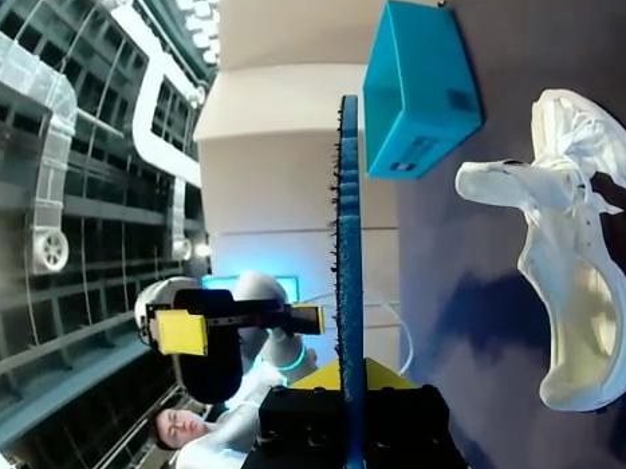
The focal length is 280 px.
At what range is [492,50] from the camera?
1.019 feet

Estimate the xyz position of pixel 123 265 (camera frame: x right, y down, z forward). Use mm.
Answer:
(-4338, 601, 5361)

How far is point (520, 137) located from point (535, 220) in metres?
0.202

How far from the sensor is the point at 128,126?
170.21 inches

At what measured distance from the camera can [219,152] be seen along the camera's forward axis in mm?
1768

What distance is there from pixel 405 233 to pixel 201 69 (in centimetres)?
699.9

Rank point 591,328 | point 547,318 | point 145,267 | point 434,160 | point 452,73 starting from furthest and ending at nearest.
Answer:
1. point 145,267
2. point 434,160
3. point 452,73
4. point 547,318
5. point 591,328

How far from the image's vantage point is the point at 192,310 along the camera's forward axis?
0.220 meters

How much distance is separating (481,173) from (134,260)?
7094 mm

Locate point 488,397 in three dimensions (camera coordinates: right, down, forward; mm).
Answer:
(284, 270, 344)

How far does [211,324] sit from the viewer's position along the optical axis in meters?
0.225

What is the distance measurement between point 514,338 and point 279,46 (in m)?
2.260

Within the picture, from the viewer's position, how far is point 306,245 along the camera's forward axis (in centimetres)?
202.7

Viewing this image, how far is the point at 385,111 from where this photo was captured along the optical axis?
2.449 ft

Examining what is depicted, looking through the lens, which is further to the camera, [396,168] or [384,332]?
[384,332]

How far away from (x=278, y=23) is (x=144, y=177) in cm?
551.7

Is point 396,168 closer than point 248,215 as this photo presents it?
Yes

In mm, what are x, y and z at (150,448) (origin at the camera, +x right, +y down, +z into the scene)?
(-3892, 4532, 4160)

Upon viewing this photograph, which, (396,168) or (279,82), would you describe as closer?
(396,168)

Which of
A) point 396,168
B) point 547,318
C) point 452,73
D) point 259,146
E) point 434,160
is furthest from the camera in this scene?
point 259,146

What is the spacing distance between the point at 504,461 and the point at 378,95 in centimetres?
92.0

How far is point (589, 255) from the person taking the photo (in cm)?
10.7

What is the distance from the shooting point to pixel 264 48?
1.818 m
